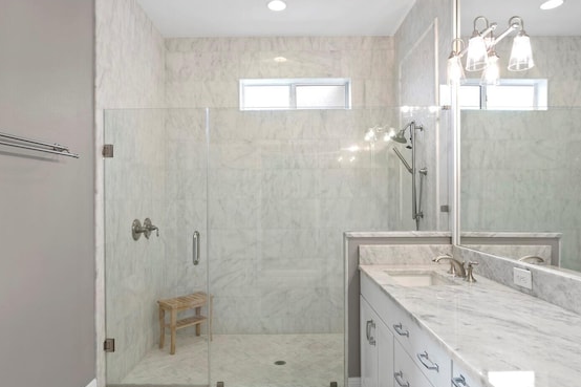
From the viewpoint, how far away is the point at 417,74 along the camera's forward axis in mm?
2993

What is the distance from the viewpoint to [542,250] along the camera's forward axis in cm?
157

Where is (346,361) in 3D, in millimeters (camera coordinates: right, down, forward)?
(369, 1103, 2409)

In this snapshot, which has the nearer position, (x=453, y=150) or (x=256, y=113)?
(x=453, y=150)

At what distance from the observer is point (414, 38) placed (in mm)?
3056

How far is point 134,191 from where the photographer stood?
2.65 meters

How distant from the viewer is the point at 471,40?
1932 millimetres

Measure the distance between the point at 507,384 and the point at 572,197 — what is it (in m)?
0.98

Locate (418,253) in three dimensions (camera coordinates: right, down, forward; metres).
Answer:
(0.84, 0.39, 2.40)

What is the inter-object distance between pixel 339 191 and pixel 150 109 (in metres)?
1.49

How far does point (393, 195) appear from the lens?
106 inches

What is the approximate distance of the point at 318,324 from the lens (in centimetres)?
266

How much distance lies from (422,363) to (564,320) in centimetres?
51

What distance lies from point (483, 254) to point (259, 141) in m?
1.65

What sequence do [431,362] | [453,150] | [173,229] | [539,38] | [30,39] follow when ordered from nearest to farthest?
[431,362] < [539,38] < [30,39] < [453,150] < [173,229]

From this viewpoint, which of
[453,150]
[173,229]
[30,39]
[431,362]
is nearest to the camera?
[431,362]

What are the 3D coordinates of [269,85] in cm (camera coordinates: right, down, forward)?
(-23, -114, 392)

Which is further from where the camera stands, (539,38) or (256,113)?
(256,113)

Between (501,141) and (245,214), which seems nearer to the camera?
(501,141)

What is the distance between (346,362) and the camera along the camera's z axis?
2.41 meters

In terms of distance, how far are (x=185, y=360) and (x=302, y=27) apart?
3.01 meters

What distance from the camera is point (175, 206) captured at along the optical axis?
2.66m

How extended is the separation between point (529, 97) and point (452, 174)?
0.73m
